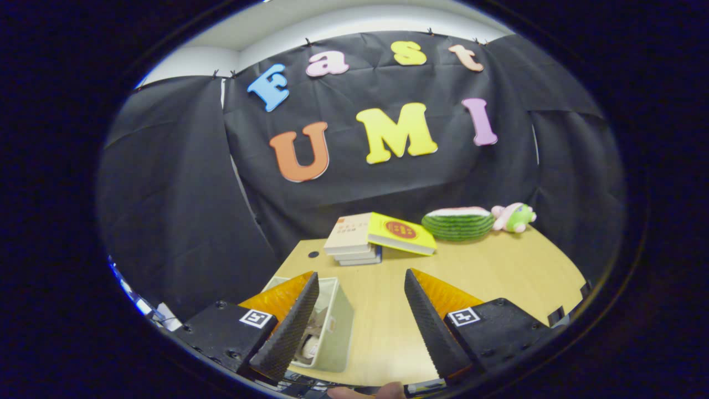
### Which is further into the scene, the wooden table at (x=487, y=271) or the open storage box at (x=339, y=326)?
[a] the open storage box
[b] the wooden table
b

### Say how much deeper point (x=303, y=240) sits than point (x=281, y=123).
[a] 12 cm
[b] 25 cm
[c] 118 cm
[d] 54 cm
b

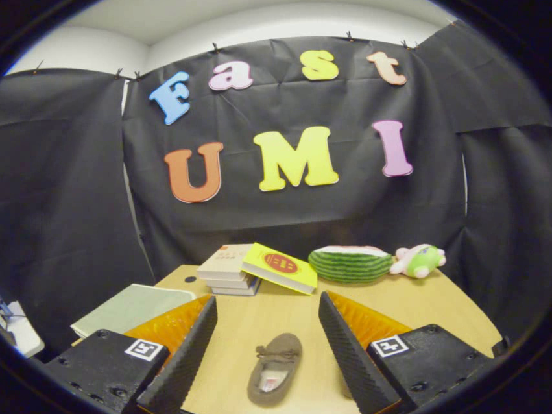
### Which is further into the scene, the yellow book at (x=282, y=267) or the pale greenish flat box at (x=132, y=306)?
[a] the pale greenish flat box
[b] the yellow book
b

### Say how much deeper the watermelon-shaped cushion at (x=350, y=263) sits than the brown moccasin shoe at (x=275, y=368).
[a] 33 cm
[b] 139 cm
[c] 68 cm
a

